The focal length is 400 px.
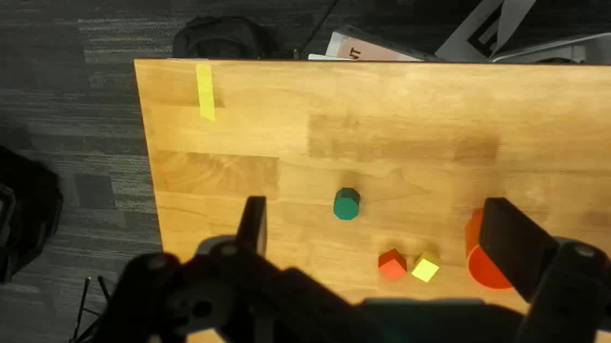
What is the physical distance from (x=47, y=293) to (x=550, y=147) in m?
2.24

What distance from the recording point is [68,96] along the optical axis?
155.0 centimetres

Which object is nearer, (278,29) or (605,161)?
(605,161)

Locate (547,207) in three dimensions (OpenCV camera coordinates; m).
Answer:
(0.345, 0.051, 0.583)

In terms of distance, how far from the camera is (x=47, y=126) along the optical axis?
1.62 metres

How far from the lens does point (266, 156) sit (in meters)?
0.64

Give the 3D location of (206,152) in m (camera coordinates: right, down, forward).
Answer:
(-0.163, -0.032, 0.656)

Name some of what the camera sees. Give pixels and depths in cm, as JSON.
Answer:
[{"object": "green block", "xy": [346, 206], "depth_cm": 59.7}, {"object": "red block", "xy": [392, 264], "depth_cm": 63.3}, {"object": "table", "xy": [405, 140], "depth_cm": 58.6}]

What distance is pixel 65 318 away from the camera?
201.9 centimetres

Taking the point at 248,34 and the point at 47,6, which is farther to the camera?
the point at 47,6

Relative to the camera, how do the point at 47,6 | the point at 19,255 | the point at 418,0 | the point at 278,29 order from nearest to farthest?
the point at 418,0, the point at 278,29, the point at 47,6, the point at 19,255

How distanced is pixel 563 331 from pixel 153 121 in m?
0.66

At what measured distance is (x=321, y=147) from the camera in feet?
2.02

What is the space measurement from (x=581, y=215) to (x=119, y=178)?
61.86 inches

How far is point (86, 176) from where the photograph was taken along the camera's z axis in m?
1.67

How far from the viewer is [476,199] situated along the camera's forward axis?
0.60 m

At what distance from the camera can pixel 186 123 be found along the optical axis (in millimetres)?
643

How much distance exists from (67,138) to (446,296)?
5.156 feet
